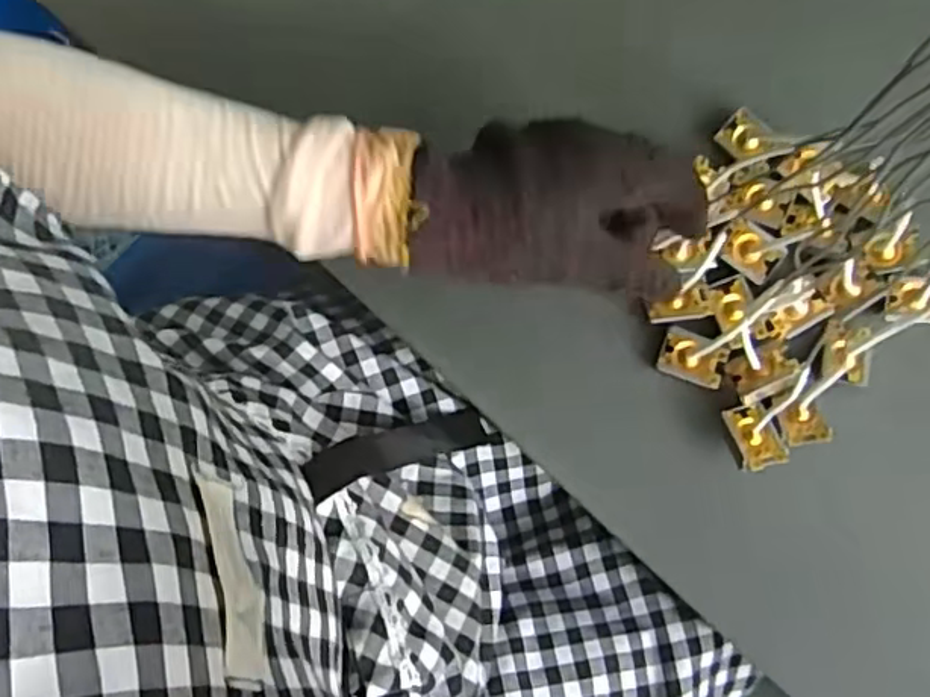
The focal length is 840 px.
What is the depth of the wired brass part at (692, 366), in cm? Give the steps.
Edge pixels: (659, 349), (722, 374)
True size ~ 3.9 cm
Apparent size = sqrt((722 - 659)**2 + (374 - 349)**2) = 68 px
Distance from the camera = focal length * true size / apparent size = 840 * 3.9 / 68 = 48.2 cm
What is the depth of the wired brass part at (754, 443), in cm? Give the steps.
Edge pixels: (738, 405), (762, 469)
True size ~ 3.7 cm
Apparent size = sqrt((762 - 738)**2 + (469 - 405)**2) = 68 px
Distance from the camera = focal length * true size / apparent size = 840 * 3.7 / 68 = 45.7 cm
